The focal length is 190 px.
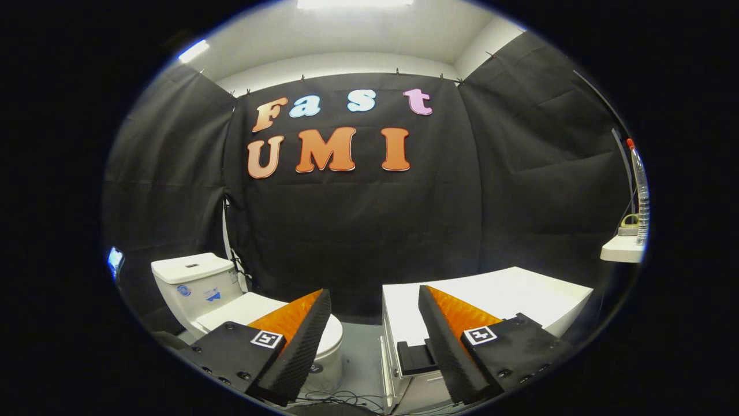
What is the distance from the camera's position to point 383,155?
1153 mm

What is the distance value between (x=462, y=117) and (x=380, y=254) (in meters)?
1.305

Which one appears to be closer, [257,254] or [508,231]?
[508,231]

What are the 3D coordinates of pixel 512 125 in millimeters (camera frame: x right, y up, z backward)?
(917, 694, -866)

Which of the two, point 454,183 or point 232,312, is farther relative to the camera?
point 454,183

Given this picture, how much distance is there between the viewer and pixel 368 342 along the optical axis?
971 millimetres

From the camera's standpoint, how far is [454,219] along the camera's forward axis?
1.167 metres

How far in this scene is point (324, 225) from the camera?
1182 millimetres

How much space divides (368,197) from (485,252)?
902mm

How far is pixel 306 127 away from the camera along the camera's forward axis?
112.3 cm

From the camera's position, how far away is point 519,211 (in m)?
0.922

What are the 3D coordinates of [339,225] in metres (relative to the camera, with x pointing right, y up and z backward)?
(-0.226, -0.071, -1.181)

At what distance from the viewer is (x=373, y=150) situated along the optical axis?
1149 mm

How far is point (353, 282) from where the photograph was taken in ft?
4.035

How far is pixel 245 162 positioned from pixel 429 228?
147.4 cm

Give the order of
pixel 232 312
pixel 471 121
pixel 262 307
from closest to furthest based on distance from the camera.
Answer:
pixel 232 312, pixel 262 307, pixel 471 121

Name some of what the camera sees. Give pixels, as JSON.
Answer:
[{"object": "toilet", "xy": [199, 286]}, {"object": "cabinet", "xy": [508, 294]}]

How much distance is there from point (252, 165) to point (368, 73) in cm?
126.3
